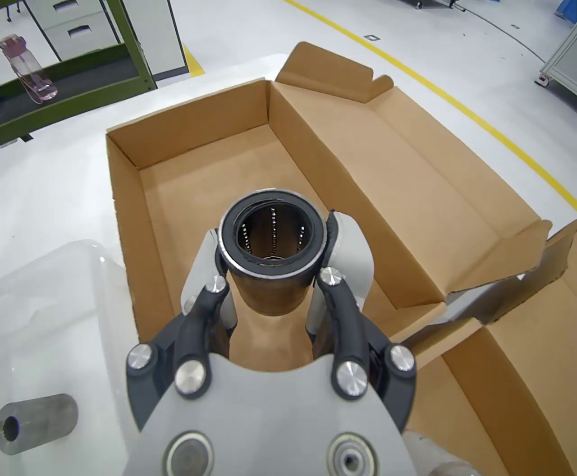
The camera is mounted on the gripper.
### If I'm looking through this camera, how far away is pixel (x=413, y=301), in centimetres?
18.2 cm

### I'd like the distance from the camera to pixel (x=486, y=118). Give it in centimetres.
134.2 cm

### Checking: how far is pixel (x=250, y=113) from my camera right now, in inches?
12.0 in

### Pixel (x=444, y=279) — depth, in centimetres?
15.9 cm

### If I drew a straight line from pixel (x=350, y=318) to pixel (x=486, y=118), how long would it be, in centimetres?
205.6 cm

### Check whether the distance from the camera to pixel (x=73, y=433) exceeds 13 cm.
yes

